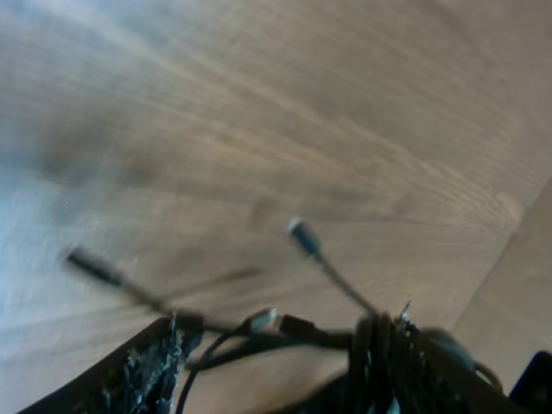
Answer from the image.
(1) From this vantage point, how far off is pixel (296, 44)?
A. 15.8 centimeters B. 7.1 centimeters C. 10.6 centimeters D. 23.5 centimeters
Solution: D
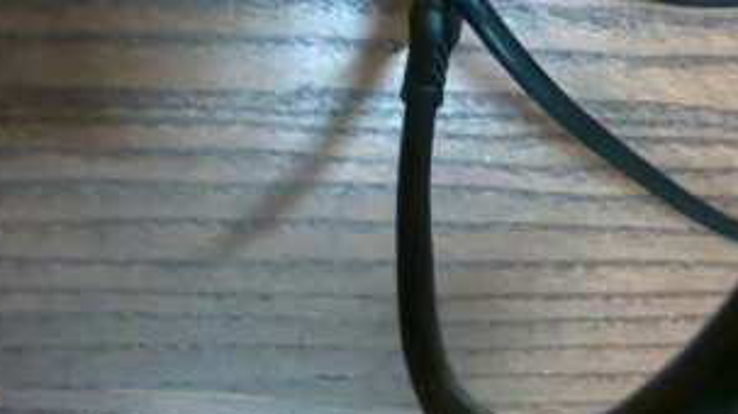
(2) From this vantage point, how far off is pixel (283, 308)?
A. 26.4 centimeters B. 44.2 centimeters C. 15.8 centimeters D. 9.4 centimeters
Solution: C
